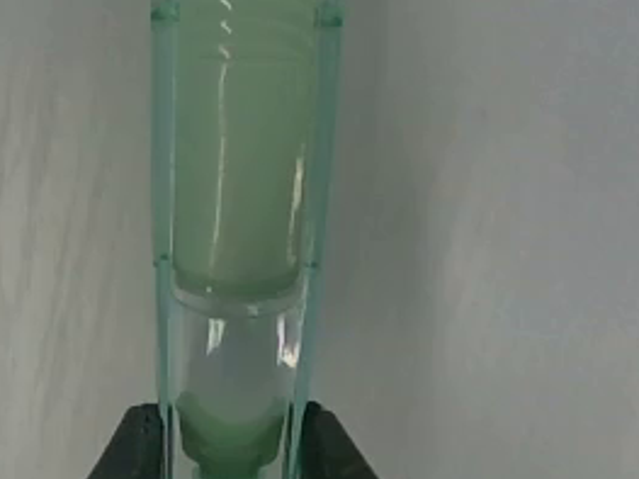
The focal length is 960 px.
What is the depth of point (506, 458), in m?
0.16
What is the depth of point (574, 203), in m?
0.15
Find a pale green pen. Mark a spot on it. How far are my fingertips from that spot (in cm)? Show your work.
Where the fingertips would meet: pixel (236, 433), depth ≈ 14.9 cm
Pale green pen: pixel (246, 20), depth ≈ 12.3 cm
Ahead = object depth - fingertip depth = 12.3 - 14.9 = -2.6 cm
Right of the fingertips ≈ 0.2 cm
Down from the fingertips ≈ -5.7 cm
Straight-line distance = sqrt(ahead^2 + right^2 + down^2) = sqrt((-2.6)^2 + 0.2^2 + (-5.7)^2) = 6.3 cm
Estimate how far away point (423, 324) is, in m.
0.16
